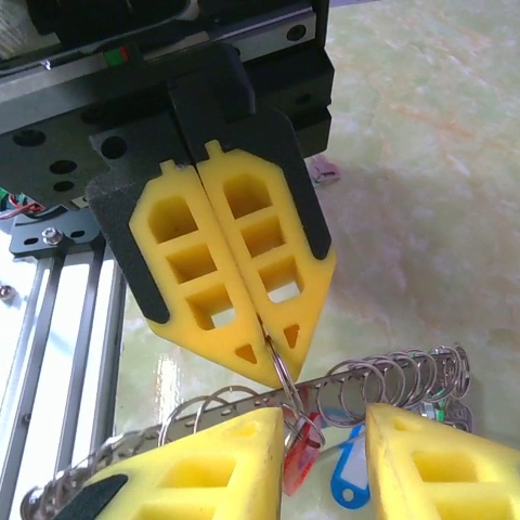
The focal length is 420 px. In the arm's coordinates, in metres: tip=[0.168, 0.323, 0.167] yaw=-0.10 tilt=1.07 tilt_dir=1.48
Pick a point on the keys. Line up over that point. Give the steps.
Keys: at (349, 478)
Going straight down, the gripper lands at: (333, 508)
Gap right in the image: about 0.008 m
Gap up in the image: about 0.013 m
Image right, in the arm's axes = (cos(yaw), sin(yaw)) = (cos(-0.10), sin(-0.10)) = (0.995, -0.100)
Image up, in the arm's axes = (-sin(yaw), cos(yaw)) = (0.100, 0.995)
Move = gap right * image right + gap up * image up = 0.008 * (0.995, -0.100) + 0.013 * (0.100, 0.995) = (0.009, 0.012) m
Target = tip + move = (0.168, 0.323) + (0.009, 0.012) = (0.177, 0.335) m
Length of the move = sqrt(0.009^2 + 0.012^2) = 0.015 m
Lined up before the move (within 0.02 m)? 0.015 < 0.02, so yes
